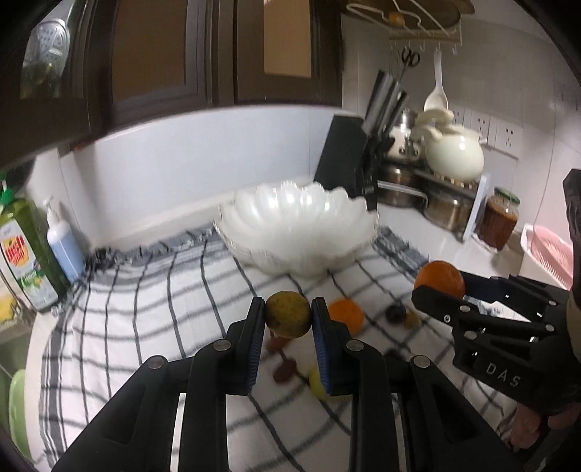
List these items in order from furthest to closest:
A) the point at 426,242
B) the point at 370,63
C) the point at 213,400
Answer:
the point at 370,63 > the point at 426,242 > the point at 213,400

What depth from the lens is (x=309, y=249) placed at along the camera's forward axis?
391 mm

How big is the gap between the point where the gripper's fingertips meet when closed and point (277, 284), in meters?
0.201

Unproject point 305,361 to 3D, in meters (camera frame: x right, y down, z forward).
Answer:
(0.020, 0.127, 0.225)

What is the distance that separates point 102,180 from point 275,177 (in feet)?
1.343

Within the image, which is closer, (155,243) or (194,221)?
(155,243)

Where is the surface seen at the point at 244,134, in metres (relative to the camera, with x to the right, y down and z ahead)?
(-0.096, -0.249, 0.443)

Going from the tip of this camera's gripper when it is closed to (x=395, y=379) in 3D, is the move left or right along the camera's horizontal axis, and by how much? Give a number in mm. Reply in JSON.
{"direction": "right", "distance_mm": 36}

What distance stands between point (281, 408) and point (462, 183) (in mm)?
546

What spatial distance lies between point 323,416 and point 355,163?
1.414 feet

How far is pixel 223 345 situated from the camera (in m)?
0.075

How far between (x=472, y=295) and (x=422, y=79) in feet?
1.992

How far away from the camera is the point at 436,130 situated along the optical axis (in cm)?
32.7

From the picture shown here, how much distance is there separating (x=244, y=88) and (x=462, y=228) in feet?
2.120

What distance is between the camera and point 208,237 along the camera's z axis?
0.437 metres

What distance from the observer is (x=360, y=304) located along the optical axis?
292 mm

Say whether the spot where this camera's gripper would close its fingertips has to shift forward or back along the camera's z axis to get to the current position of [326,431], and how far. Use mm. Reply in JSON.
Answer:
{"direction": "forward", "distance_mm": 25}

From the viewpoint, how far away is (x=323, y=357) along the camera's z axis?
0.076 m

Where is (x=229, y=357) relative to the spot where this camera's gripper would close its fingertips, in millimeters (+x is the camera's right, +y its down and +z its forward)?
(-20, 4, -60)

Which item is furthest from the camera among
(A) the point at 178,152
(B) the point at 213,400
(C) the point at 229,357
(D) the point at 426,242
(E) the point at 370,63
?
(E) the point at 370,63

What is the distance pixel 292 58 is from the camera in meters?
0.461

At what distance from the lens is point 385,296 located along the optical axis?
30.0cm

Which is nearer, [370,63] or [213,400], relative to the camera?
[213,400]

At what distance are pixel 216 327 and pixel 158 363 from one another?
0.216m

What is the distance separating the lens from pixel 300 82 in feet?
1.646

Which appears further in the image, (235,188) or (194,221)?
(235,188)

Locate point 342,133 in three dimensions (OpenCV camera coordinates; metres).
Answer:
(0.116, -0.239, 0.417)
